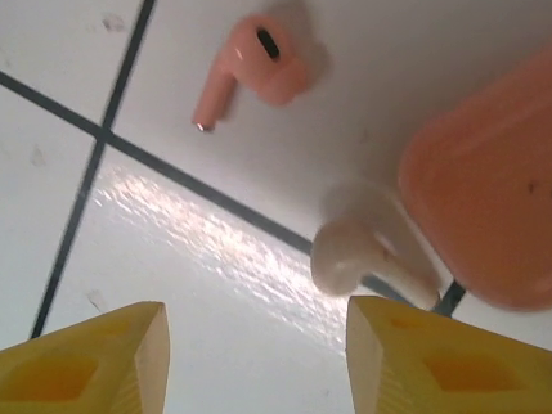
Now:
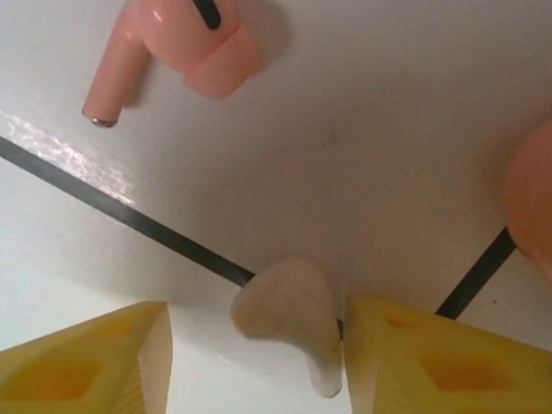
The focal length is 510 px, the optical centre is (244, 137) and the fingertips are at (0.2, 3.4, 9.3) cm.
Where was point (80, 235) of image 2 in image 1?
[188, 216]
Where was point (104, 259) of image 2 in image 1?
[205, 233]
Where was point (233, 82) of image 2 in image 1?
[289, 95]
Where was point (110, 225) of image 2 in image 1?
[209, 207]
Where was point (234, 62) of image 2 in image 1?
[290, 81]
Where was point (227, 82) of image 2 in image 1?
[285, 95]
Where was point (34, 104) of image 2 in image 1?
[160, 123]
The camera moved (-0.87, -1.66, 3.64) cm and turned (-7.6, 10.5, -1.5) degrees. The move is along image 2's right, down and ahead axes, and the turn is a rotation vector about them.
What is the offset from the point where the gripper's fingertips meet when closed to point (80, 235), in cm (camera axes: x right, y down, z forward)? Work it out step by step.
Match in image 1: (188, 216)
Lens distortion: small
With the camera's turn undone = (188, 216) rotated by (7.6, -10.5, 1.5) degrees = (90, 146)
Shift in y = 146 - 235 = -89 px
Pixels from centre = 146 - 137 = 9 px
Depth = (focal length * move down - pixels from centre * move ahead) / shift = (510 * (-1.66) - 9 * 3.64) / (-89) = (-846.6 - 32.76) / (-89) = -879.36 / (-89) = 9.9 cm
Right of the camera = (x - centre x) * depth / focal length = (80 - 244) * 9.9 / 510 = -3.2 cm
Down from the camera = (y - centre y) * depth / focal length = (235 - 137) * 9.9 / 510 = 1.9 cm
Offset = (right, down, depth) - fingertips = (-3.2, 1.9, 9.9) - (0.2, 3.4, 9.3) = (-3.4, -1.5, 0.6) cm
If I closed now, would that point be between the fingertips? maybe
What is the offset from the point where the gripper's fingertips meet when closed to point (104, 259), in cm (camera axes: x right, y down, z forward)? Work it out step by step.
Match in image 1: (205, 233)
Lens distortion: small
With the camera's turn undone = (205, 233) rotated by (7.6, -10.5, 1.5) degrees = (108, 164)
Shift in y = 164 - 259 = -95 px
Pixels from centre = 164 - 137 = 27 px
Depth = (focal length * move down - pixels from centre * move ahead) / shift = (510 * (-1.66) - 27 * 3.64) / (-95) = (-846.6 - 98.28) / (-95) = -944.88 / (-95) = 9.9 cm
Right of the camera = (x - centre x) * depth / focal length = (104 - 244) * 9.9 / 510 = -2.7 cm
Down from the camera = (y - centre y) * depth / focal length = (259 - 137) * 9.9 / 510 = 2.4 cm
Offset = (right, down, depth) - fingertips = (-2.7, 2.4, 9.9) - (0.2, 3.4, 9.3) = (-2.9, -1.0, 0.6) cm
If I closed now, would that point be between the fingertips? maybe
